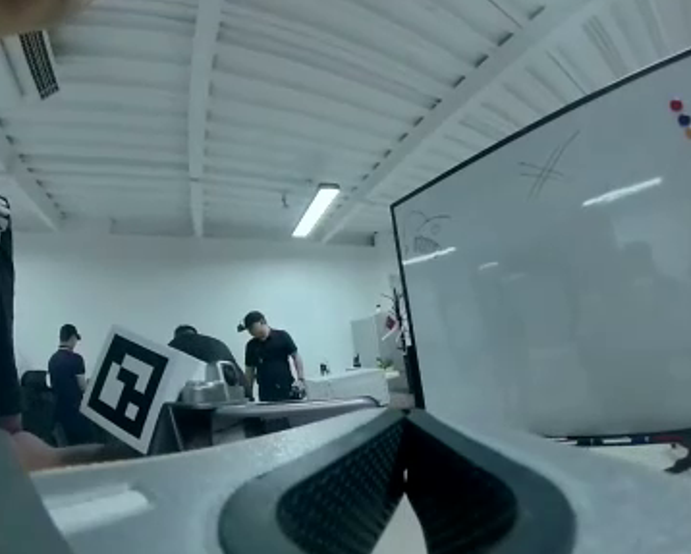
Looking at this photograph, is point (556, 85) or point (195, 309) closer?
point (556, 85)

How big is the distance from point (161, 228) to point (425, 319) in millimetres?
3761

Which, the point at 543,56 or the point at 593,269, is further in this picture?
the point at 543,56

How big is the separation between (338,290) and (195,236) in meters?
2.063

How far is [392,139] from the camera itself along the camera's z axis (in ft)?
8.175

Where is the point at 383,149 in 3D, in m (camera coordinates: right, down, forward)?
(0.331, -1.223, 2.637)

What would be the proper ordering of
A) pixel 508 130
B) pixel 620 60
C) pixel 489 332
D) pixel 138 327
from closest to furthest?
pixel 489 332
pixel 620 60
pixel 508 130
pixel 138 327

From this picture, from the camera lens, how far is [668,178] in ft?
1.263

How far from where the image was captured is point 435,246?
971mm

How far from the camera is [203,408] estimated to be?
176mm

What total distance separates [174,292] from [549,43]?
14.177 ft

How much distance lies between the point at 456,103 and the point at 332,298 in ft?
9.845

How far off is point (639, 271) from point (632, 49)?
7.544ft

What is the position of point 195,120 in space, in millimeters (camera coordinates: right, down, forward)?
(-1093, -1075, 1872)

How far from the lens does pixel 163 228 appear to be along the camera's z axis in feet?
11.668

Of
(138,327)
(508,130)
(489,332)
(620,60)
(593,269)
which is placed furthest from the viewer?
(138,327)

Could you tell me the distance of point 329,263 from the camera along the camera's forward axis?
4318 millimetres

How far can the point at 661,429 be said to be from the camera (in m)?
0.380

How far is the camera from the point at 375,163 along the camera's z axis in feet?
9.375

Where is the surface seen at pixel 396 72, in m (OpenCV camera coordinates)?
(0.303, -1.423, 1.746)

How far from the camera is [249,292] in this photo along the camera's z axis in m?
3.818

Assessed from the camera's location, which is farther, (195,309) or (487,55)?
(195,309)

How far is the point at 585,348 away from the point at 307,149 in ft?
8.589
